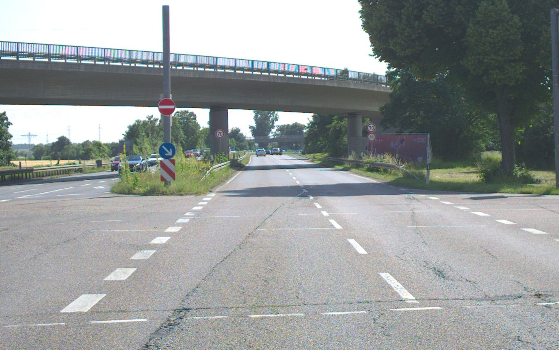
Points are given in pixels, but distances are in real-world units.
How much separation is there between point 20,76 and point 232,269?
6043 cm

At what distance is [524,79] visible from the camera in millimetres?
50245

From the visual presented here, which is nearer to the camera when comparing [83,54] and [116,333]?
[116,333]

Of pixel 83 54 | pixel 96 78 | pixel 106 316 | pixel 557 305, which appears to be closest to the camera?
pixel 106 316

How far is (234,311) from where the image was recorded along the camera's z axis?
1171 centimetres

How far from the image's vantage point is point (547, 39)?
51.9 meters

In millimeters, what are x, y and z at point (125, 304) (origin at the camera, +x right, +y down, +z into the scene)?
(-1524, 1267, 12211)

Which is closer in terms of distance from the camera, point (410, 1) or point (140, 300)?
point (140, 300)

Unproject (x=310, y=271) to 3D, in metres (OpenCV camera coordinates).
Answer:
(0.39, 1.21, 15.65)

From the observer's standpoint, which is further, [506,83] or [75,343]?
[506,83]

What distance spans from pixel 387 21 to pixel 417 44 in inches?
69.5

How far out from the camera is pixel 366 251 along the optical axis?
18.6 meters

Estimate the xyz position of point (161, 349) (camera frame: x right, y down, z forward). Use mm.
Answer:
(-906, 1328, 9526)

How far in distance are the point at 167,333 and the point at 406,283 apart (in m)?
4.28

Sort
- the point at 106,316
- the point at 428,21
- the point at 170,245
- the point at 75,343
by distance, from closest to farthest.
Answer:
the point at 75,343 → the point at 106,316 → the point at 170,245 → the point at 428,21

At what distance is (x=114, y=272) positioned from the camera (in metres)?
15.5

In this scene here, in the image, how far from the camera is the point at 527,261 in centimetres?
1675

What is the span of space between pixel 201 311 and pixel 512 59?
3969cm

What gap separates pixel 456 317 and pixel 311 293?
7.30ft

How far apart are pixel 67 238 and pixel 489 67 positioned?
31.8 meters

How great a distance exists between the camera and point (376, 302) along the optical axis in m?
12.3

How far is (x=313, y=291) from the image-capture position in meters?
13.4

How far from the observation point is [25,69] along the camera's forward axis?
71.5 m
